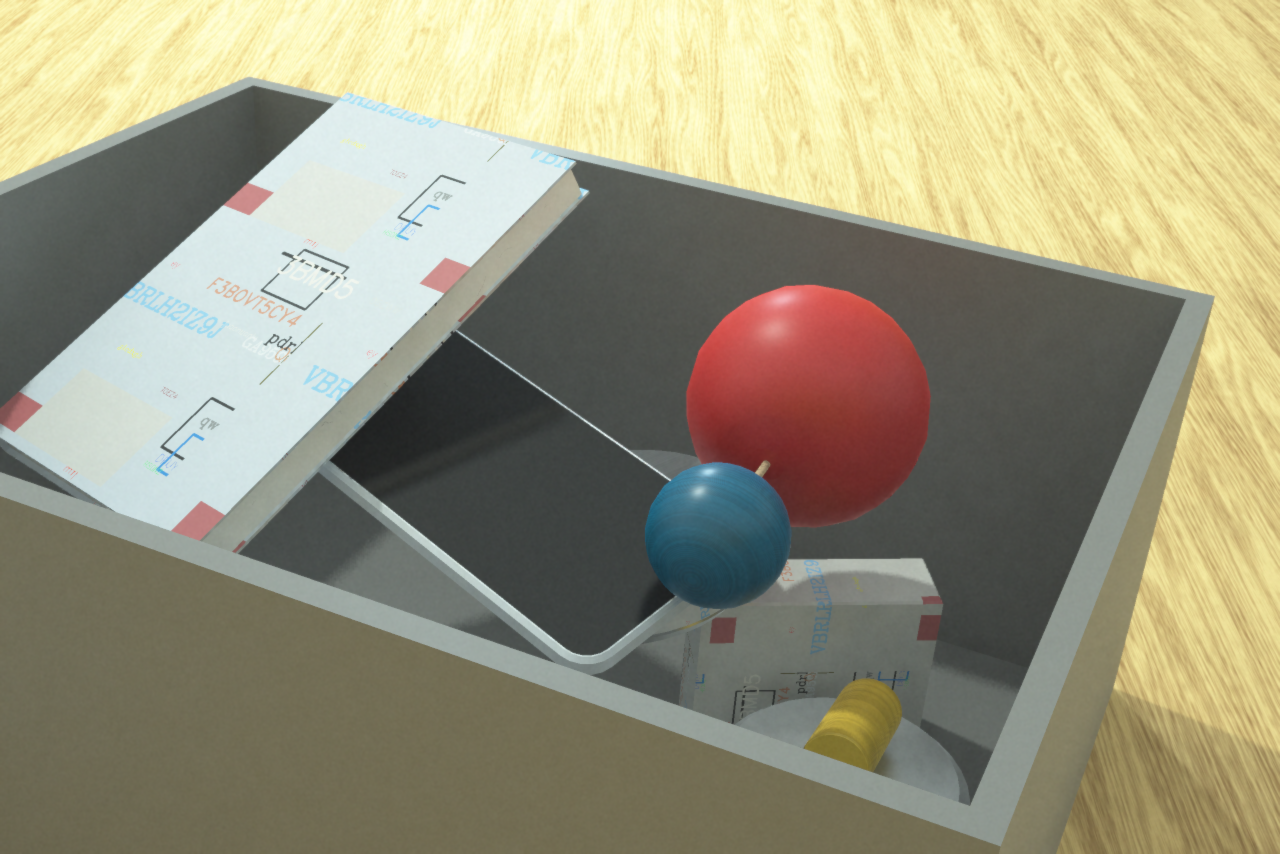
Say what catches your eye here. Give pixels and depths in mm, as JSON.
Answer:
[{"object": "phone", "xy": [515, 504], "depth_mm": 521}, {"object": "box", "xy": [817, 638], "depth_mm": 576}]

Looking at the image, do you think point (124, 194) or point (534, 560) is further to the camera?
point (124, 194)

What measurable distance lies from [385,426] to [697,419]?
0.103 metres

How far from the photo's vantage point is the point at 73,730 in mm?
445

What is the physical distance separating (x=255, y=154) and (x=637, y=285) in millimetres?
181

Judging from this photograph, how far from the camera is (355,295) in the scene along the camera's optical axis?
548 millimetres

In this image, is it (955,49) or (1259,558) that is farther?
(955,49)

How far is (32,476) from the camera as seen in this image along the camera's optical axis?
2.075ft

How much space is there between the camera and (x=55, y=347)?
2.052ft

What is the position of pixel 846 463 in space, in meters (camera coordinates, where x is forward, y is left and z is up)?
(0.507, -0.063, -0.011)

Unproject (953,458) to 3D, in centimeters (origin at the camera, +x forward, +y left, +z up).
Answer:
(63.1, -11.9, -1.2)

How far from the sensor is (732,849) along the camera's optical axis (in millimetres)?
362

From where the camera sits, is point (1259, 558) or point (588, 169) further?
point (1259, 558)

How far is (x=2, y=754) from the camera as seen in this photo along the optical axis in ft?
1.524

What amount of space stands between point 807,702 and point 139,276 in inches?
12.24

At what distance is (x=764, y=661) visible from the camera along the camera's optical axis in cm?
57.8

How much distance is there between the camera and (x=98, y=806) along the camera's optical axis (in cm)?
45.6

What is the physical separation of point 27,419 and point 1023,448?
1.157 feet
